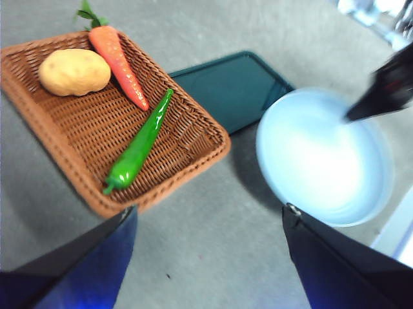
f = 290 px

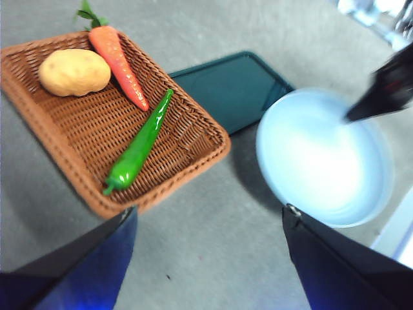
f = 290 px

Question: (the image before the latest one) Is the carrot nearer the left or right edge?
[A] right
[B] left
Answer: [B] left

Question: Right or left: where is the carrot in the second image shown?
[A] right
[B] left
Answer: [B] left

